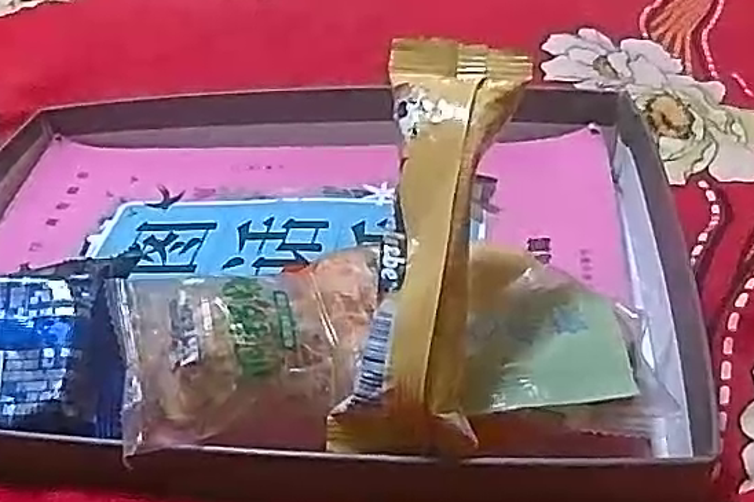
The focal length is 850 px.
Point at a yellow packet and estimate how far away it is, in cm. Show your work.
Position in the image: (457, 94)
Endpoints: (399, 452), (462, 44)
Size in pixels = √((462 - 399)² + (452 - 44)²) = 413 px
Actual size ≈ 11.3 cm
Distance = focal length × actual size / size in pixels = 850 × 11.3 / 413 = 23.3 cm
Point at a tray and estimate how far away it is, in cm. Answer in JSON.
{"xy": [670, 484], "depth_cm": 20.8}
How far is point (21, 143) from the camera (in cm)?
40.9
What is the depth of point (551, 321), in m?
0.233
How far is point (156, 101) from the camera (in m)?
0.416
